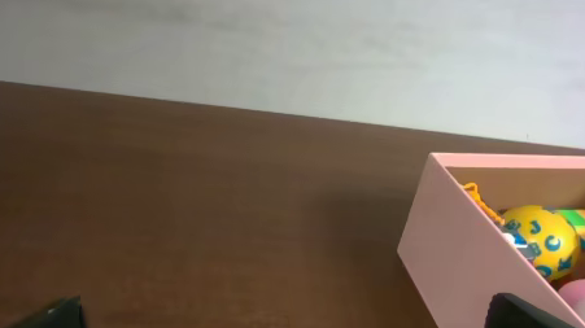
What would a ruler say the yellow ball is, lengthwise (cm)? Digits only. -> 6
Report the depth value at the yellow ball. [cm] Digits only. -> 33
